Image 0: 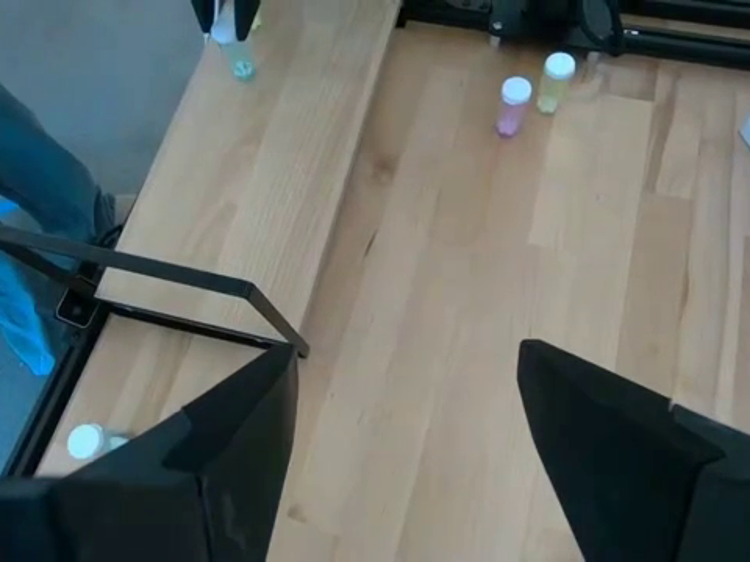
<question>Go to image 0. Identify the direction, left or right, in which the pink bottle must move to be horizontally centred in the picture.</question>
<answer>left</answer>
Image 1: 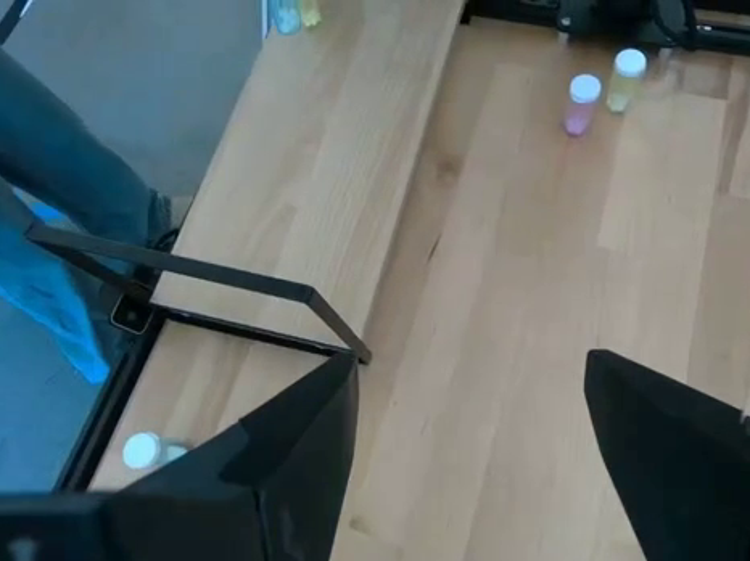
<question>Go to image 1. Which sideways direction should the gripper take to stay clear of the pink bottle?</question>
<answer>left</answer>
